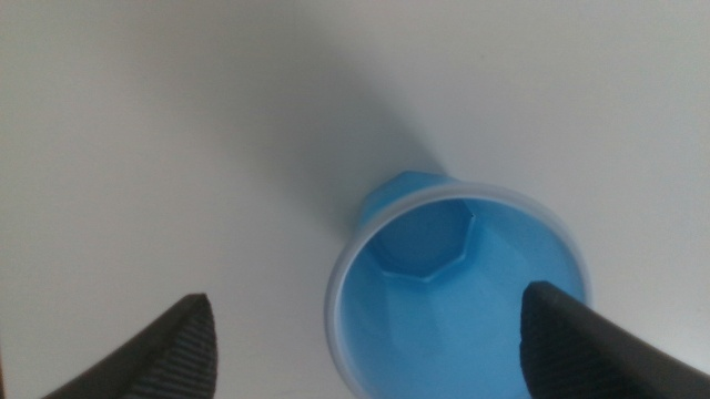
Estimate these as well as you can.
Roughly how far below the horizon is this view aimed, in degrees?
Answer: 78 deg.
